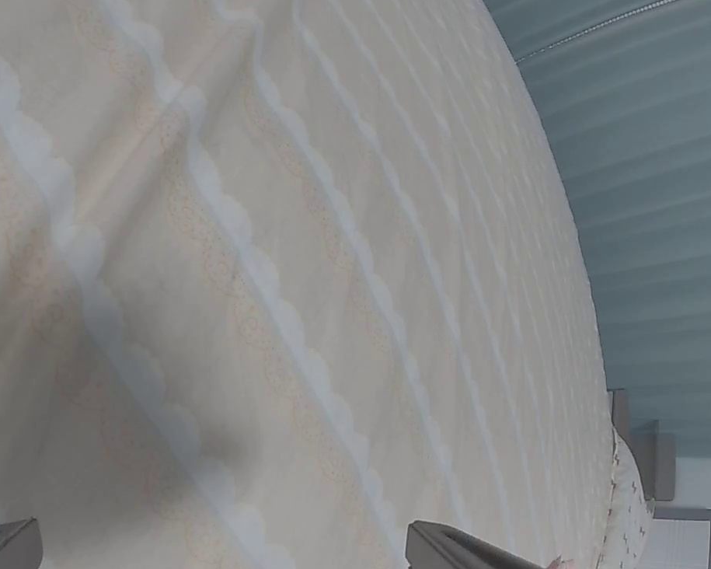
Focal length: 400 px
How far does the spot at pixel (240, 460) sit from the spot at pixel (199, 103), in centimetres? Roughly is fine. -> 16
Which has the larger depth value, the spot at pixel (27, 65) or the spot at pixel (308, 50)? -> spot at pixel (308, 50)
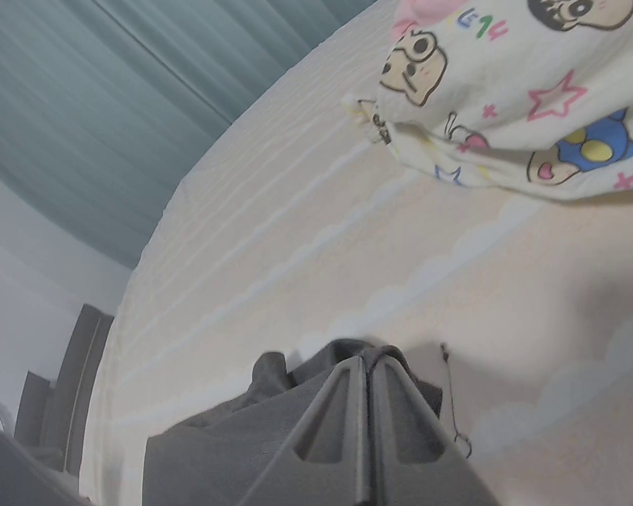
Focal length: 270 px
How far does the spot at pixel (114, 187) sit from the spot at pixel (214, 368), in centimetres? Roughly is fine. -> 192
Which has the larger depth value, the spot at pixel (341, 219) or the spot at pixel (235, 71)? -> spot at pixel (235, 71)
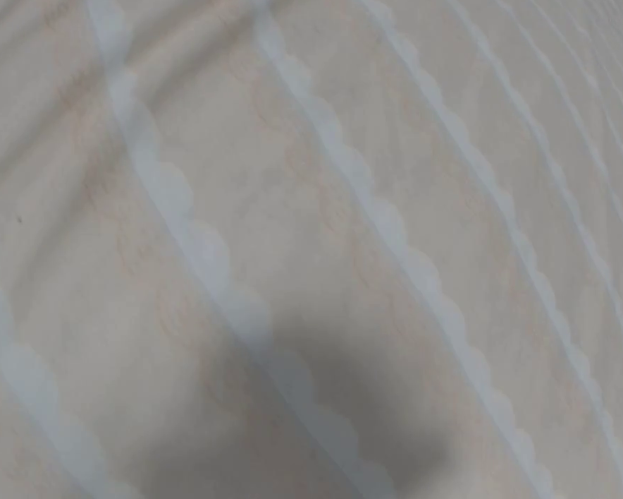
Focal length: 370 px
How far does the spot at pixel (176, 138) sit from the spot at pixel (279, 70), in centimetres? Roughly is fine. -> 6
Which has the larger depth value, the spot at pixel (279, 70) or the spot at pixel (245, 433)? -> spot at pixel (279, 70)
